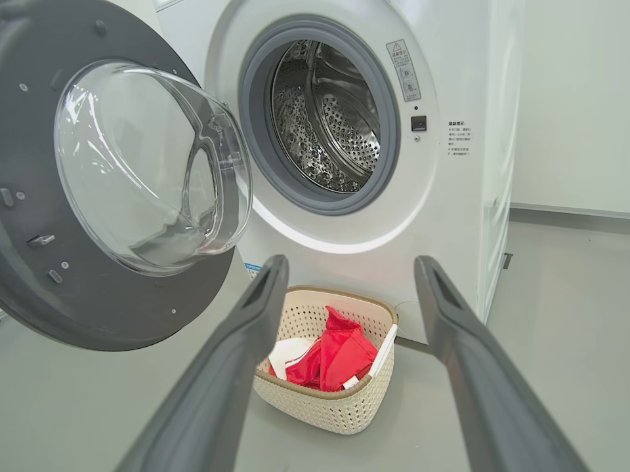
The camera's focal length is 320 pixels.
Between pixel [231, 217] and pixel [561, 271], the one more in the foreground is pixel [231, 217].
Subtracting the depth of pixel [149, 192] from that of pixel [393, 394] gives 7.0 in.
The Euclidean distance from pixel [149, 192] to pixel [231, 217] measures 4.8 in.
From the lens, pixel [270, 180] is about 25.4 in away.
